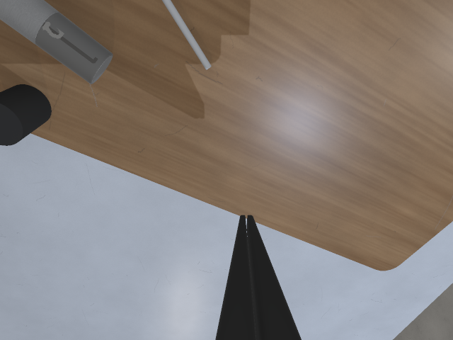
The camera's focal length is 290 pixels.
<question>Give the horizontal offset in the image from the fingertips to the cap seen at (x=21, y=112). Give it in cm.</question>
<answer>left: 12.1cm</answer>
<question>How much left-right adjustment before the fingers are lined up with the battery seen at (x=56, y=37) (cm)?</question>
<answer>left: 9.4cm</answer>
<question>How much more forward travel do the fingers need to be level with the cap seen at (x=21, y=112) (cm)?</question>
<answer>4.2cm</answer>
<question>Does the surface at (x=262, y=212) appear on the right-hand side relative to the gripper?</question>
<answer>yes</answer>
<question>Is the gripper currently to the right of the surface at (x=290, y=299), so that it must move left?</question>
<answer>no</answer>
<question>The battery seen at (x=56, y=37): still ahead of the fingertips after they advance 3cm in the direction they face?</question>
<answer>yes</answer>
